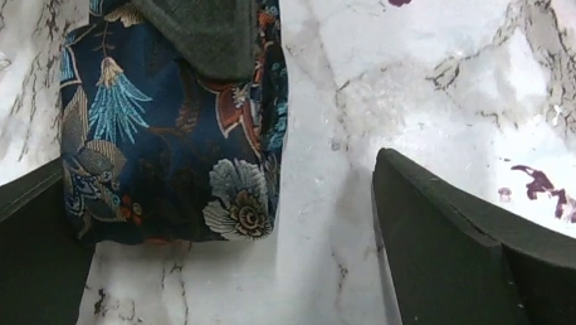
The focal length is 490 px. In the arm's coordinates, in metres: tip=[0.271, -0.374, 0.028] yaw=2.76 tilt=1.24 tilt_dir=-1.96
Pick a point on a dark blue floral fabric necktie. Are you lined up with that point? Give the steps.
Dark blue floral fabric necktie: pixel (172, 150)
Going straight down, the gripper lands at: (237, 162)
Gap right in the image ≈ -0.014 m
Gap up in the image ≈ -0.007 m, ignoring height (the point only appears above the landing spot because of the viewpoint)
Image right, in the arm's axes = (cos(yaw), sin(yaw)) = (cos(2.76), sin(2.76)) = (-0.928, 0.372)
Image up, in the arm's axes = (-sin(yaw), cos(yaw)) = (-0.372, -0.928)
Move = gap right · image right + gap up · image up = -0.014 · (-0.928, 0.372) + (-0.007) · (-0.372, -0.928) = (0.016, 0.001) m
New position = tip + move = (0.271, -0.374) + (0.016, 0.001) = (0.287, -0.373) m
Length of the move = √(0.016² + 0.001²) = 0.016 m
Lined up (within 0.02 m)? 0.016 < 0.02, so yes
